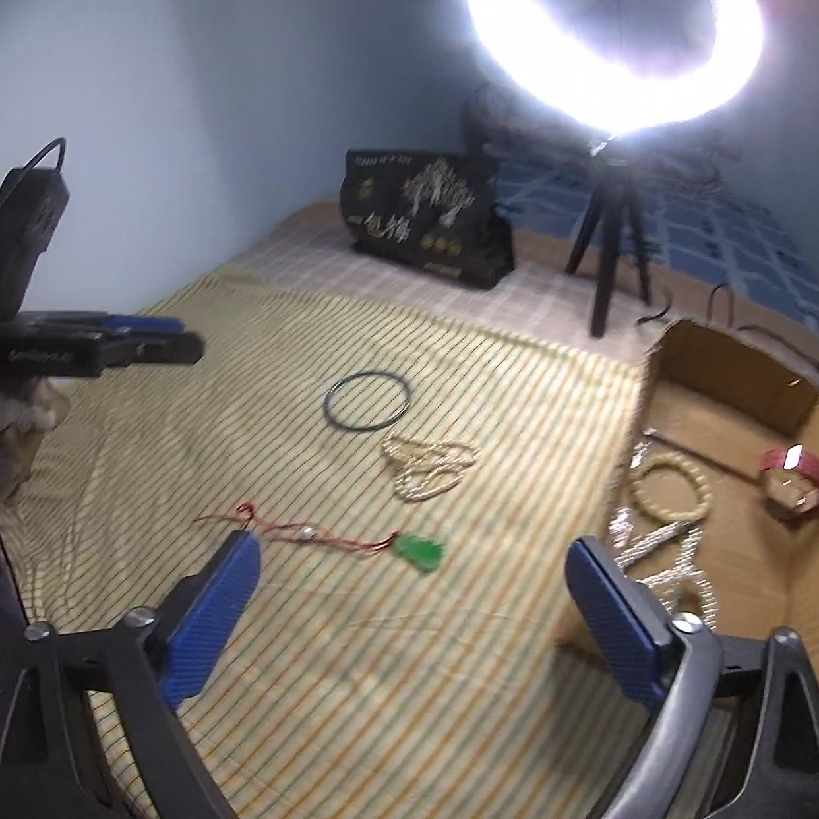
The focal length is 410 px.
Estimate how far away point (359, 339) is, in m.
0.38
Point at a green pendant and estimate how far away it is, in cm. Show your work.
Location: (419, 550)
Edge pixels: (395, 541), (441, 562)
Size in the image = √((441 − 395)² + (562 − 541)²) = 51 px
Actual size ≈ 3.1 cm
Distance from the camera = focal length × actual size ÷ size in the image = 410 × 3.1 ÷ 51 = 24.9 cm
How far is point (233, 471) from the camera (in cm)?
29.1
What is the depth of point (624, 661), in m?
0.07
